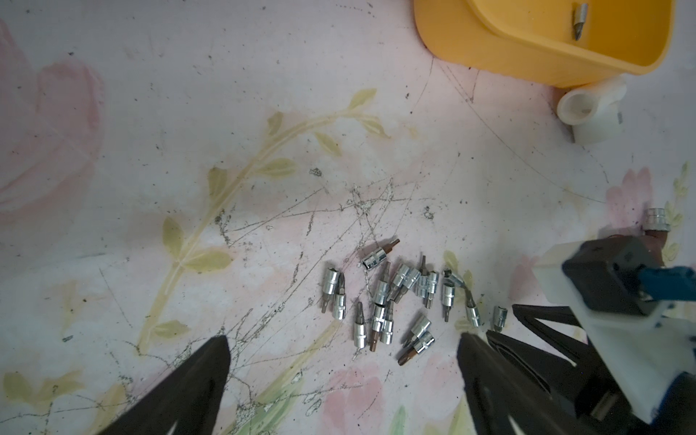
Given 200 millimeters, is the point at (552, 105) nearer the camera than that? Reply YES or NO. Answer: NO
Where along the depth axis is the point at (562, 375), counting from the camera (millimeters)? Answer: 171
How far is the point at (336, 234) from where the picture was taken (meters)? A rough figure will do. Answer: 0.20
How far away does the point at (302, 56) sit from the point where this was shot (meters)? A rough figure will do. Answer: 0.19
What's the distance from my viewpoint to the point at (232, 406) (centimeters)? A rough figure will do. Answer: 18
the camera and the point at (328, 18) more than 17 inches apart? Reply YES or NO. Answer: NO
